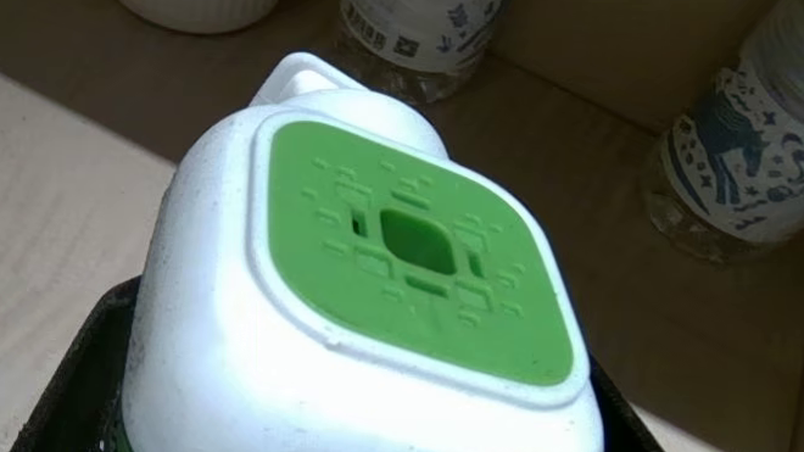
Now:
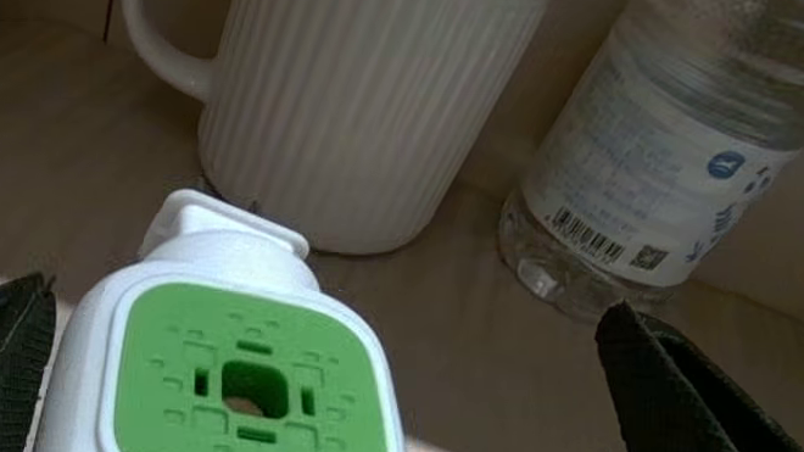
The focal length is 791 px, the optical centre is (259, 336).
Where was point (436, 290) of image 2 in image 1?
[260, 65]
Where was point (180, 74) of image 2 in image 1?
out of view
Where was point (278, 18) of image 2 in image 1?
out of view
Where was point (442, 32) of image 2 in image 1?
out of view
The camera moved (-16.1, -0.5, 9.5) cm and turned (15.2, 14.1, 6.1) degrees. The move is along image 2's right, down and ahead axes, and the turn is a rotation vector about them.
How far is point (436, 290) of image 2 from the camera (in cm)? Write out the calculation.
Same point in image 1: (260, 65)
Lens distortion: small
Corrected for the turn = (260, 65) rotated by (-15.2, -14.1, -6.1) degrees = (48, 292)
Parallax in x = 48 - 436 = -388 px
Pixels from centre = 48 - 259 = -211 px
Depth = (focal length * move right - pixels from centre * move ahead) / parallax = (791 * (-16.1) - (-211) * 9.5) / (-388) = (-12735.1 - (-2004.5)) / (-388) = -10730.6 / (-388) = 27.7 cm
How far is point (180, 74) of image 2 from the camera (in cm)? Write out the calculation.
Same point in image 1: out of view, so can't triangulate
Depth by eye ≈ 26.8 cm
